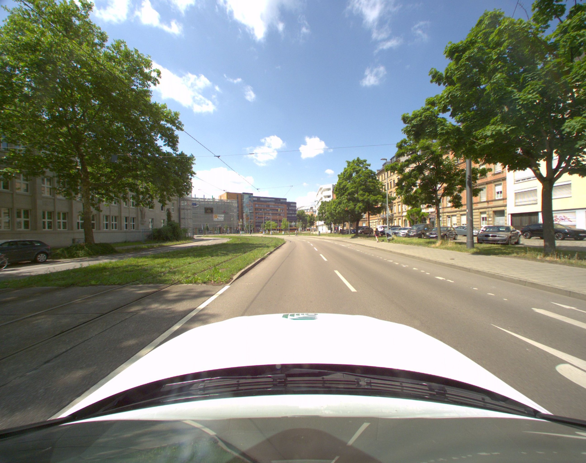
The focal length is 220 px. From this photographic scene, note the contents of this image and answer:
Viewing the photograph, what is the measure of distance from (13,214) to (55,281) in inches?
900

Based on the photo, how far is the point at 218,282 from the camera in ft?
20.4

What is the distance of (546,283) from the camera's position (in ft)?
18.7

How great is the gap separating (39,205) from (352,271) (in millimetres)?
30873

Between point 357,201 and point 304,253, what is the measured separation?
19.8 meters

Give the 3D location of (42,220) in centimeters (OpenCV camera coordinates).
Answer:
(-2537, -99, 2182)

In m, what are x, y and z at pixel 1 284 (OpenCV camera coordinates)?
(-8.93, 1.60, 6.61)

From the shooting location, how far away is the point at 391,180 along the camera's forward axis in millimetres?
60633

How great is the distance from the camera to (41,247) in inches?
513

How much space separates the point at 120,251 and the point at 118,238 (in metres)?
15.8

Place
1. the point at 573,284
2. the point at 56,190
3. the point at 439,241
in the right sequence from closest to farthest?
the point at 573,284
the point at 439,241
the point at 56,190

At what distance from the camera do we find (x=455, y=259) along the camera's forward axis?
9.89 m

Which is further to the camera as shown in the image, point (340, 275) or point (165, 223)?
point (165, 223)

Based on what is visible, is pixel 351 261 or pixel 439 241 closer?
pixel 351 261

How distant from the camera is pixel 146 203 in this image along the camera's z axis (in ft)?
77.1

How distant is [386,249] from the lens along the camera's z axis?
53.6ft

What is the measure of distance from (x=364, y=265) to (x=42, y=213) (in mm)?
31073

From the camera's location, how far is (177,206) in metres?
45.8

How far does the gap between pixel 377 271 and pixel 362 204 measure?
22.5 metres

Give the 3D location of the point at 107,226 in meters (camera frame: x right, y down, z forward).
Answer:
(-27.24, -0.52, 31.47)

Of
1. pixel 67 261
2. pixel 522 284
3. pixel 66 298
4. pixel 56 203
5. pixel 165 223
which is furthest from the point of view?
pixel 165 223

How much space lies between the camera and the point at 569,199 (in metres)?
21.4

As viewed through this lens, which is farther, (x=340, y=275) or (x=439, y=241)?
(x=439, y=241)
